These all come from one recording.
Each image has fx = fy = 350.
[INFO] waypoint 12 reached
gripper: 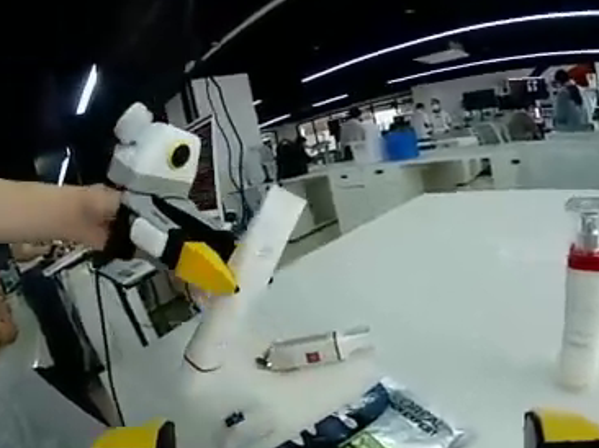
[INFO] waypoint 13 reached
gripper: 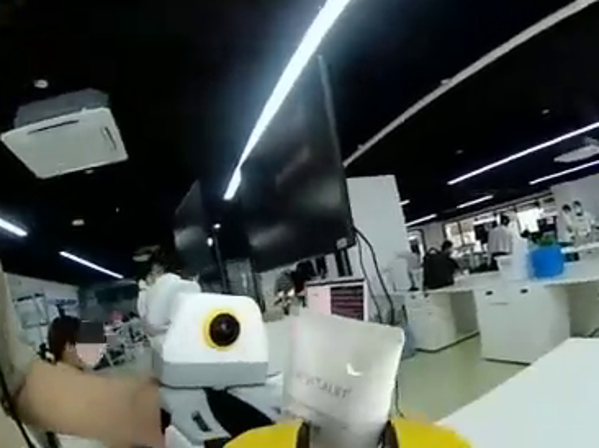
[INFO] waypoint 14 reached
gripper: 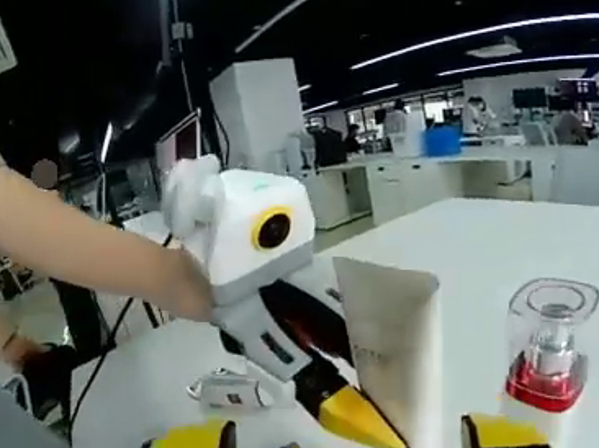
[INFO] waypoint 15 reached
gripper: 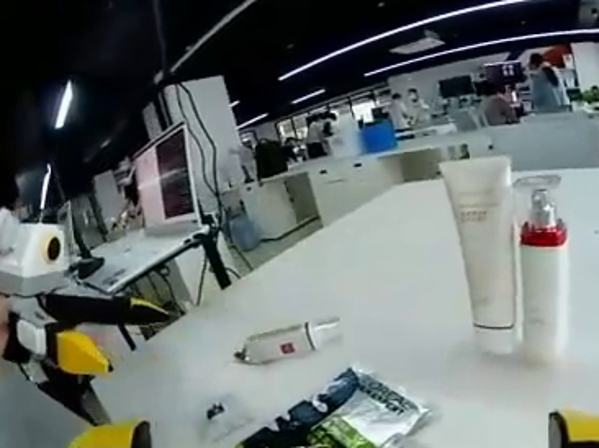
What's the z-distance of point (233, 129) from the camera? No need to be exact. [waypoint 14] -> Around 4.7m.
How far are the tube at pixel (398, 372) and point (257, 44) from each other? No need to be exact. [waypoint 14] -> The distance is about 5.0m.
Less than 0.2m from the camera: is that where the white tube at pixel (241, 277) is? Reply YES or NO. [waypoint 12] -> NO
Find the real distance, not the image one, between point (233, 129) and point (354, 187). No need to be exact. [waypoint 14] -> Approximately 2.0m.
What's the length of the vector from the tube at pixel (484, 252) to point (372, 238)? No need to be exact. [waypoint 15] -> The distance is about 0.5m.
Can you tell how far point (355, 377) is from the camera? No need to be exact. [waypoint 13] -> About 0.1m.
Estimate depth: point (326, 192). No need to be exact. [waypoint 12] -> Maybe 4.0m.
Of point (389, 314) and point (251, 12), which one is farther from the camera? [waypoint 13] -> Farther: point (389, 314)
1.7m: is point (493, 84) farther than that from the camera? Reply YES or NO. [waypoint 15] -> YES
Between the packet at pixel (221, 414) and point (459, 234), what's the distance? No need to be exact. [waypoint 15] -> approx 0.3m
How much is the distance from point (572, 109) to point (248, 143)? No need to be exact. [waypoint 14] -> Around 4.4m, point to point.
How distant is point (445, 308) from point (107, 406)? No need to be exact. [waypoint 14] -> About 0.5m, straight-line.
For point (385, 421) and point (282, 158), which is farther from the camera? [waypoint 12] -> Point (282, 158), by depth.
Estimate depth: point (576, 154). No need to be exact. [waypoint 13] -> Roughly 4.0m from the viewpoint.
